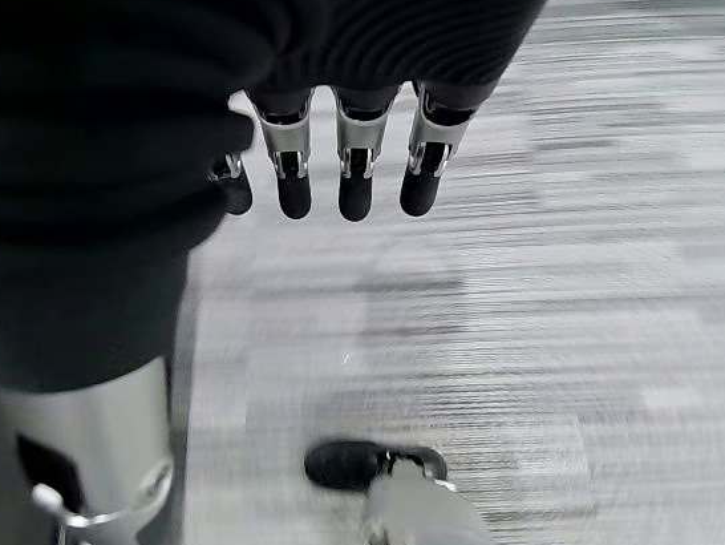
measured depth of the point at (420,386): 23.8 in
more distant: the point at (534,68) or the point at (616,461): the point at (534,68)
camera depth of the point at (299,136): 6.1 in
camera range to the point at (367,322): 25.0 in
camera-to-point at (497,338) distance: 24.9 in
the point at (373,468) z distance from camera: 21.3 in
